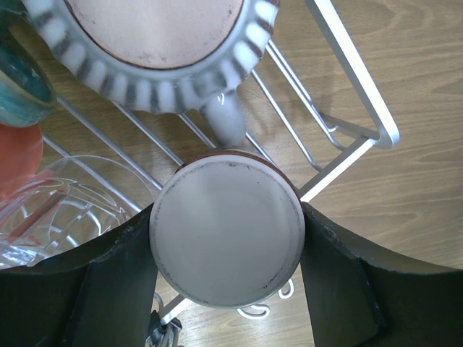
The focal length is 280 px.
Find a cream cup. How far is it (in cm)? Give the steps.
Location: (226, 230)
Edges: (227, 150), (227, 308)
Span in pixels = 308 - 150 = 158 px
Real span ~ 6.9 cm
Distance from the camera = focal length * real span / span in pixels = 280 * 6.9 / 158 = 12.2 cm
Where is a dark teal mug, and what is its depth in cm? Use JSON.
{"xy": [20, 81], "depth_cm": 11.4}
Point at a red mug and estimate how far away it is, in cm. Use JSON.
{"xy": [16, 157], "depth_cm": 13.9}
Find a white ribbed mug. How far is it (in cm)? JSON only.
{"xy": [159, 43], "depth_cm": 9.7}
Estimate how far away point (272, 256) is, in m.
0.119
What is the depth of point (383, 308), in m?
0.064
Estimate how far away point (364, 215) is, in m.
0.319
